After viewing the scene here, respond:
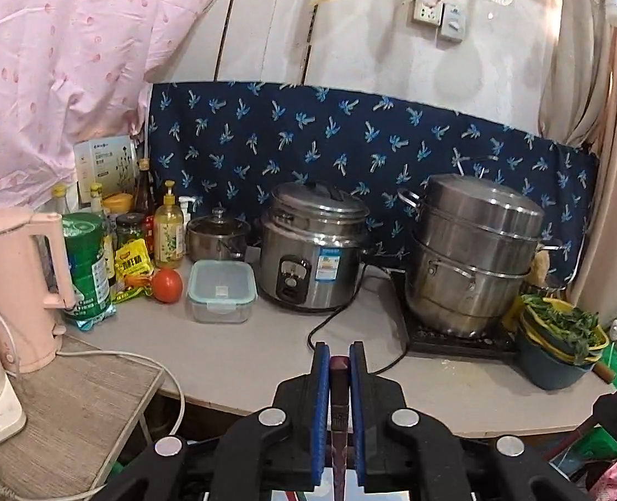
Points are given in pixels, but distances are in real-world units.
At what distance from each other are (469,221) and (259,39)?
0.843m

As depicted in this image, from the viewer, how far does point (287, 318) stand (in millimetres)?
755

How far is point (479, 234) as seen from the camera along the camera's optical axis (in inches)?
23.13

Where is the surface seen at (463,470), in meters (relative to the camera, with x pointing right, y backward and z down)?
(0.030, -0.052, 0.044)

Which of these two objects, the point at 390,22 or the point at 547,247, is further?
the point at 390,22

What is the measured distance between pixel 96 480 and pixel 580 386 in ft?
3.215

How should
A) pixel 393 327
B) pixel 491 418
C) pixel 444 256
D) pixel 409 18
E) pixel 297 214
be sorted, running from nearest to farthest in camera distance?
pixel 491 418, pixel 444 256, pixel 297 214, pixel 393 327, pixel 409 18

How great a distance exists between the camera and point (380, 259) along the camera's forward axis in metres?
1.071

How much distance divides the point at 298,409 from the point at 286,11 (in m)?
1.139

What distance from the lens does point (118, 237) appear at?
29.88 inches

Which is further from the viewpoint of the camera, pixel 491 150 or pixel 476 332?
pixel 491 150

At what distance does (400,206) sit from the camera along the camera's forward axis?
3.221ft

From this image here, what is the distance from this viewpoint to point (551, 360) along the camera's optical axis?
547mm

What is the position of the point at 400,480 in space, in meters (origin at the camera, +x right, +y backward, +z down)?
(0.019, -0.060, 0.051)

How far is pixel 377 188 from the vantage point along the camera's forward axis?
951 millimetres

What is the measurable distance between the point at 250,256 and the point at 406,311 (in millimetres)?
477

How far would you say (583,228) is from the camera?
81.3 centimetres

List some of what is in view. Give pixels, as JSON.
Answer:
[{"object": "dark chopstick", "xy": [338, 435]}]
